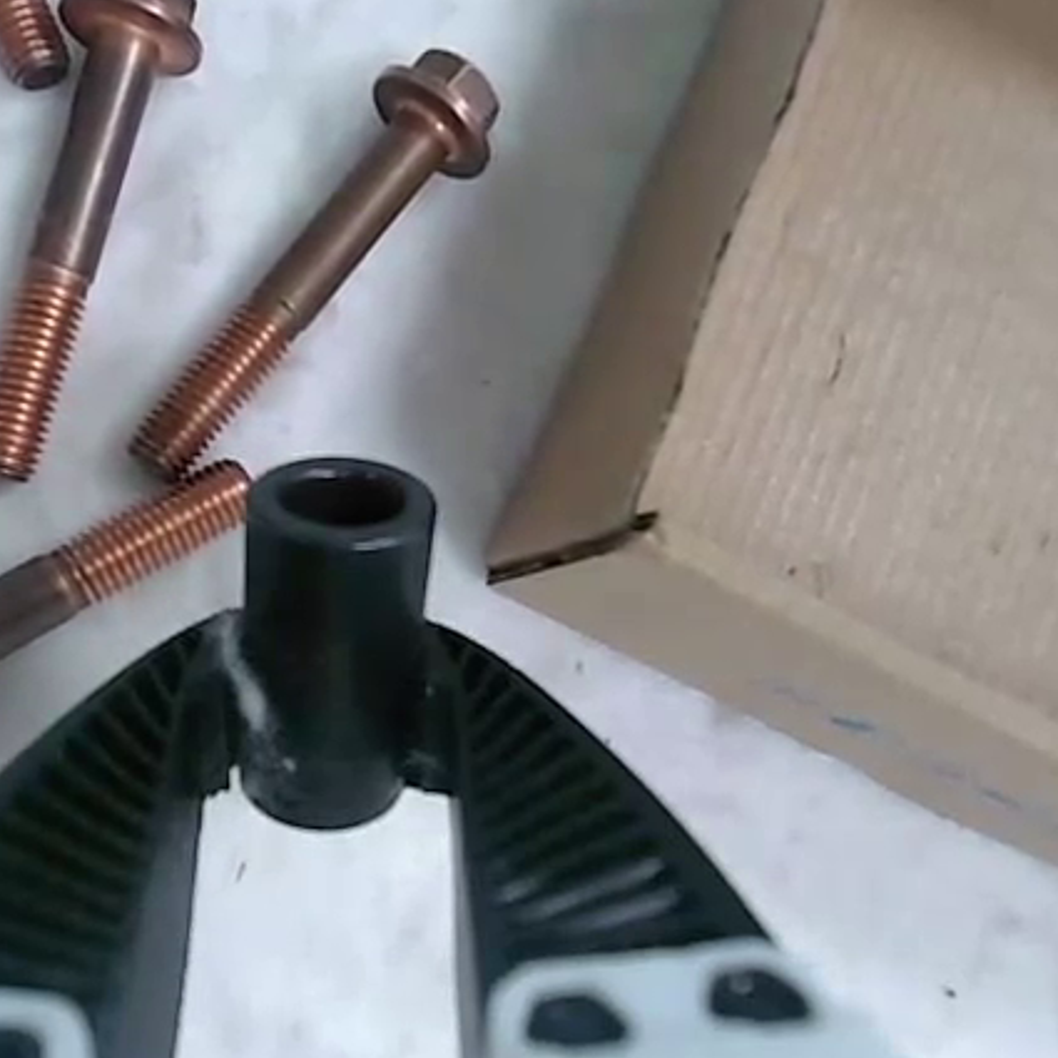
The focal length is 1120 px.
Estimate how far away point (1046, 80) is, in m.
0.228
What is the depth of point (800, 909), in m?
0.203
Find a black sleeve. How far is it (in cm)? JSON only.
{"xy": [337, 636], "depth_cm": 11.9}
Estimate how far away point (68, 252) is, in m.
0.173
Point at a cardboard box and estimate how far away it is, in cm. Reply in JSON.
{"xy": [914, 389], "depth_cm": 21.2}
